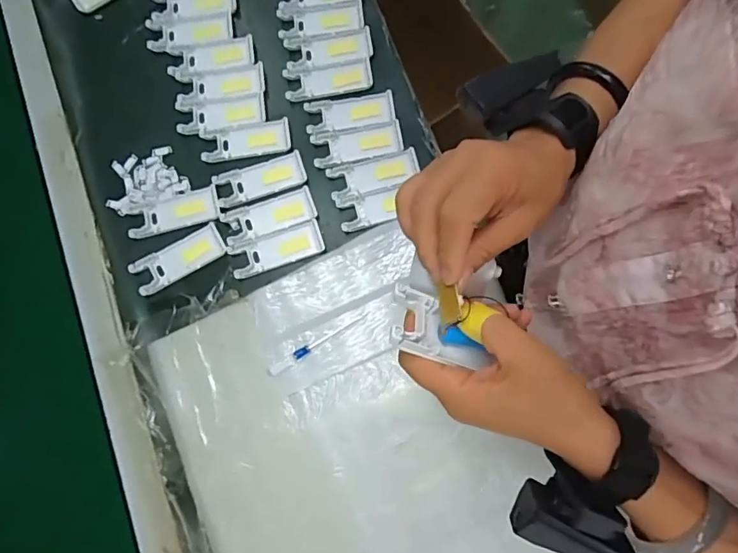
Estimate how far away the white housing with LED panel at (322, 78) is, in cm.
59.3
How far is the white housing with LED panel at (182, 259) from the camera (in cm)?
55.8
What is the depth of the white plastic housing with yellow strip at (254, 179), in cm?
57.3
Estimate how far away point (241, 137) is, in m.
0.579
